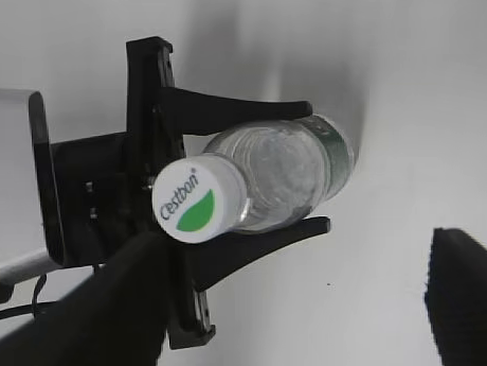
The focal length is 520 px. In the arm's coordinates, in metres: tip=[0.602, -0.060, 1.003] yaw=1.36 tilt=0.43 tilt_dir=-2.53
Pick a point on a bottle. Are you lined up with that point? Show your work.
Bottle: pixel (282, 175)
Spot straight below the gripper: (407, 151)
Offset right in the image ≈ -0.045 m
Offset up in the image ≈ 0.003 m
Image right, in the arm's axes = (cos(yaw), sin(yaw)) = (cos(1.36), sin(1.36)) = (0.209, 0.978)
Image up, in the arm's axes = (-sin(yaw), cos(yaw)) = (-0.978, 0.209)
Move = offset right × image right + offset up × image up = -0.045 × (0.209, 0.978) + 0.003 × (-0.978, 0.209) = (-0.012, -0.043) m
New position = tip + move = (0.602, -0.060) + (-0.012, -0.043) = (0.590, -0.103) m
Length of the move = √((-0.012)² + (-0.043)²) = 0.045 m
Lined up (within 0.02 m)? 0.045 ≥ 0.02, so no
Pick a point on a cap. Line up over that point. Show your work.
Cap: pixel (198, 199)
Spot straight below the gripper: (407, 151)
Offset right in the image ≈ -0.057 m
Offset up in the image ≈ 0.002 m
Image right, in the arm's axes = (cos(yaw), sin(yaw)) = (cos(1.36), sin(1.36)) = (0.209, 0.978)
Image up, in the arm's axes = (-sin(yaw), cos(yaw)) = (-0.978, 0.209)
Move = offset right × image right + offset up × image up = -0.057 × (0.209, 0.978) + 0.002 × (-0.978, 0.209) = (-0.014, -0.055) m
New position = tip + move = (0.602, -0.060) + (-0.014, -0.055) = (0.588, -0.115) m
Length of the move = √((-0.014)² + (-0.055)²) = 0.057 m
Lined up before the move (within 0.02 m)? 0.057 ≥ 0.02, so no
